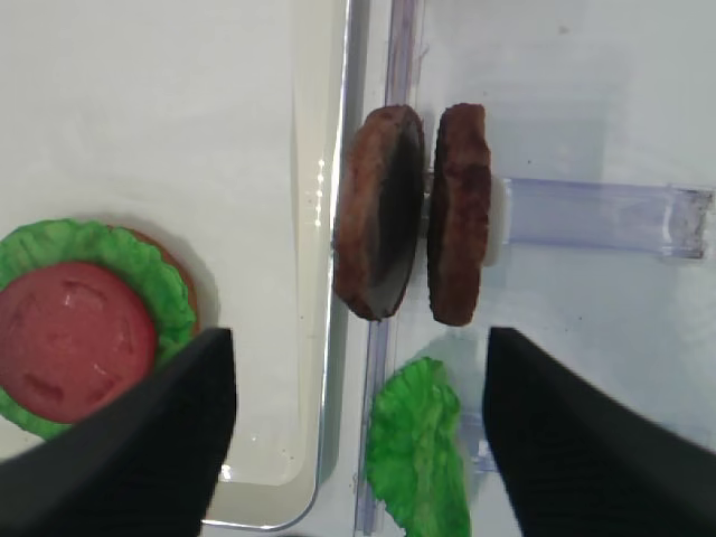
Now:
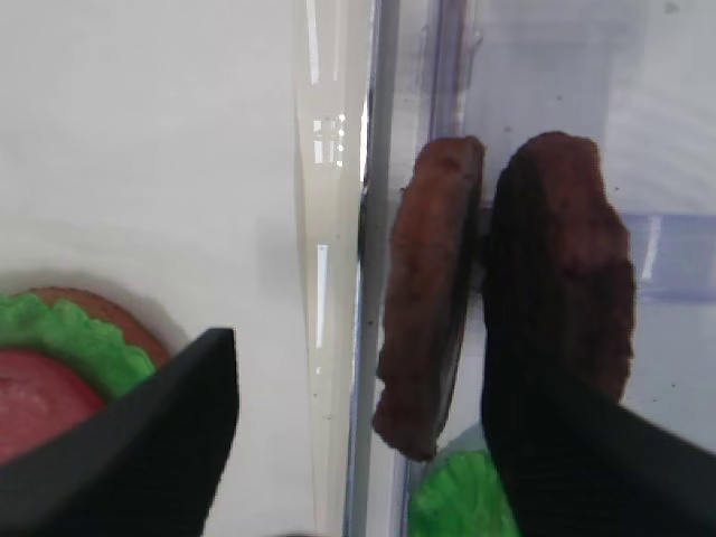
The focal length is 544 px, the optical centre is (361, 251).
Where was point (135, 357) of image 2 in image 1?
[169, 272]
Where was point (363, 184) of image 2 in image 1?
[341, 153]
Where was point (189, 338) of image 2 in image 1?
[208, 269]
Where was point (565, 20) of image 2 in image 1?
[486, 37]
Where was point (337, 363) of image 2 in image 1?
[319, 291]
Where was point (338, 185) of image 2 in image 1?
[323, 153]
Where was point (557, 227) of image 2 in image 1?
[447, 148]
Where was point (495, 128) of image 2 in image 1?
[437, 113]
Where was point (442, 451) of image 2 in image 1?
[400, 367]
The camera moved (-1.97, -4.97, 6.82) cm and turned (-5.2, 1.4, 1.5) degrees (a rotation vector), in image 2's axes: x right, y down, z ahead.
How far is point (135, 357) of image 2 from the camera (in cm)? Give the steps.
Match in image 1: (169, 272)
Lens distortion: small
With the camera's turn undone = (169, 272) rotated by (5.2, -1.4, -1.5) degrees = (154, 228)
Shift in y = 228 - 357 = -129 px
Pixels from centre = 228 - 251 = -23 px
Depth = (focal length · move down - pixels from centre · move ahead) / shift = (544 · (-4.97) - (-23) · 6.82) / (-129) = (-2703.68 - (-156.86)) / (-129) = -2546.82 / (-129) = 19.7 cm
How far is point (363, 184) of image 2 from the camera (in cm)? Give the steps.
Match in image 1: (341, 153)
Lens distortion: small
With the camera's turn undone = (341, 153) rotated by (5.2, -1.4, -1.5) degrees = (324, 102)
Shift in y = 102 - 184 = -82 px
Pixels from centre = 102 - 251 = -149 px
Depth = (focal length · move down - pixels from centre · move ahead) / shift = (544 · (-4.97) - (-149) · 6.82) / (-82) = (-2703.68 - (-1016.18)) / (-82) = -1687.5 / (-82) = 20.6 cm
